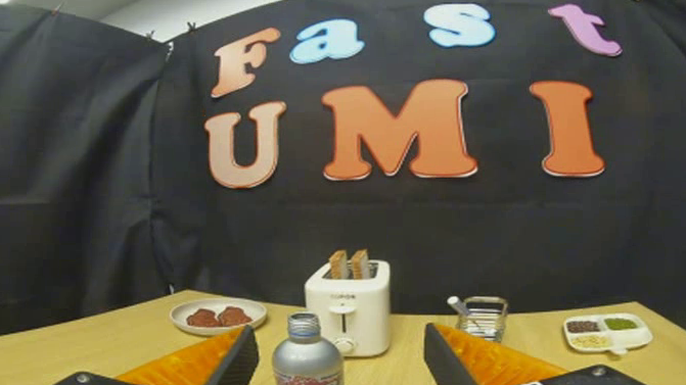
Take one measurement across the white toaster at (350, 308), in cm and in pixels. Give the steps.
Physical size ≈ 12.2 cm
Opposite edges: (307, 308), (390, 308)
Size in pixels = 390 − 307 = 83 px
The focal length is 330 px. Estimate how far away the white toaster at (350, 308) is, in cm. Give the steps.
Distance = focal length × physical size ÷ size in pixels = 330 × 12.2 ÷ 83 = 48.5 cm
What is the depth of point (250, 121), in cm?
90.8
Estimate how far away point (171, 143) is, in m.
1.022
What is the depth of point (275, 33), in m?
0.871
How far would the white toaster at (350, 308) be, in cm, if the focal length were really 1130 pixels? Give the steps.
Distance = focal length × physical size ÷ size in pixels = 1130 × 12.2 ÷ 83 = 166.1 cm
